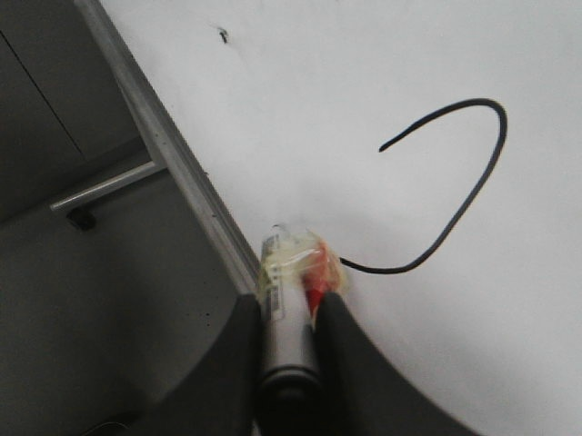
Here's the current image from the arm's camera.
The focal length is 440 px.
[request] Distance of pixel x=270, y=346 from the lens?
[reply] Approximately 96 mm.
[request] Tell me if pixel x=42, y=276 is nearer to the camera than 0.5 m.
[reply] no
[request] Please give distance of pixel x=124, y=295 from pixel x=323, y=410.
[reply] roughly 1178 mm
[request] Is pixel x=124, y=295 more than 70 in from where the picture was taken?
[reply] no
